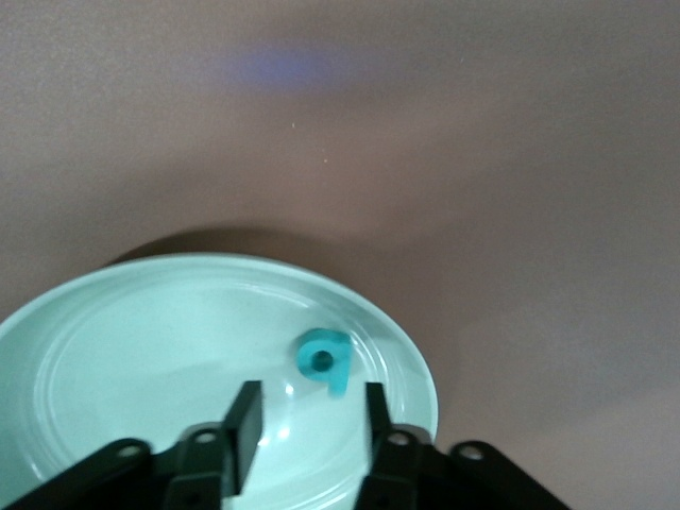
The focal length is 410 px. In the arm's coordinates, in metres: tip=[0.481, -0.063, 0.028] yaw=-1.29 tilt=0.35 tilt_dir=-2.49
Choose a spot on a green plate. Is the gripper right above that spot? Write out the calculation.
Green plate: at (128, 351)
Where the gripper would land: (310, 366)
Gap right in the image ≈ -0.077 m
Gap up in the image ≈ 0.013 m
Image right, in the arm's axes = (cos(yaw), sin(yaw)) = (cos(-1.29), sin(-1.29)) = (0.277, -0.961)
Image up, in the arm's axes = (-sin(yaw), cos(yaw)) = (0.961, 0.277)
Move = gap right * image right + gap up * image up = -0.077 * (0.277, -0.961) + 0.013 * (0.961, 0.277) = (-0.009, 0.078) m
New position = tip + move = (0.481, -0.063) + (-0.009, 0.078) = (0.472, 0.015) m
Length of the move = sqrt((-0.009)^2 + 0.078^2) = 0.079 m
Lined up (within 0.02 m)? 0.079 >= 0.02, so no
